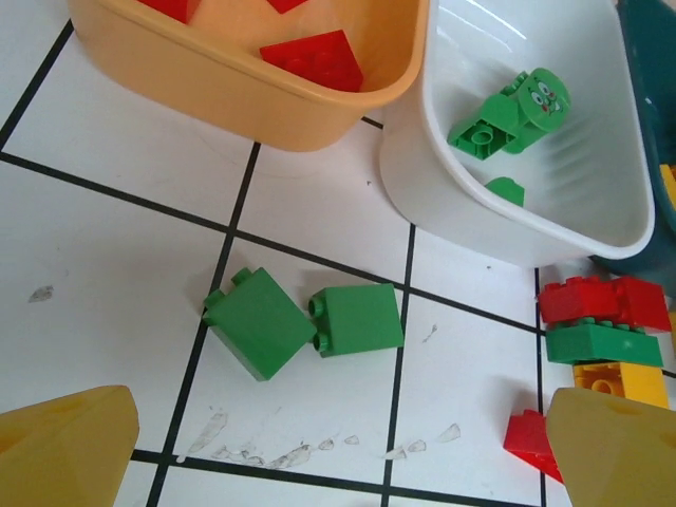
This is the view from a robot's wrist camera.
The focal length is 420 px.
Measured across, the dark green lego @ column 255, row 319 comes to 3.8 centimeters.
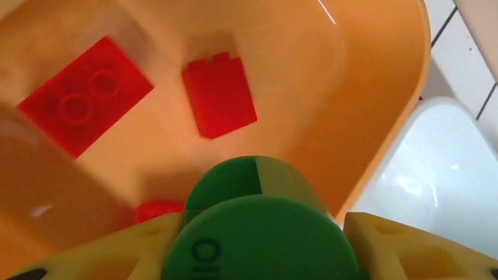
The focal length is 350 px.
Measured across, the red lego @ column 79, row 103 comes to 3.1 centimeters.
